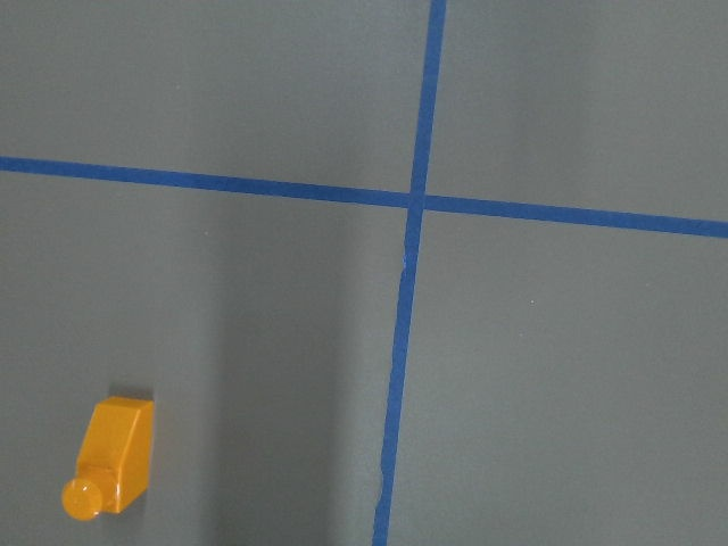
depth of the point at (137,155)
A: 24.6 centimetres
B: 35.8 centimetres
B: 35.8 centimetres

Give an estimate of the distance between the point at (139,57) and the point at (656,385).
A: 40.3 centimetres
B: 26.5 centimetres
A: 40.3 centimetres

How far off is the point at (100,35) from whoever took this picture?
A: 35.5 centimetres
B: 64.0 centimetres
A: 35.5 centimetres

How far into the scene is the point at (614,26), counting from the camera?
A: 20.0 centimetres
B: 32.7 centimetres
B: 32.7 centimetres

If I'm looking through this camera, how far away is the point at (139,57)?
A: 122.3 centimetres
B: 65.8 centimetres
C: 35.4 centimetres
C: 35.4 centimetres

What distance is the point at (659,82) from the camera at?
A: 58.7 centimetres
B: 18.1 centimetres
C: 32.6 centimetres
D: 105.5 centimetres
C: 32.6 centimetres

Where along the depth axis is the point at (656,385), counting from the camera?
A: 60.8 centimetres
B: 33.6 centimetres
B: 33.6 centimetres

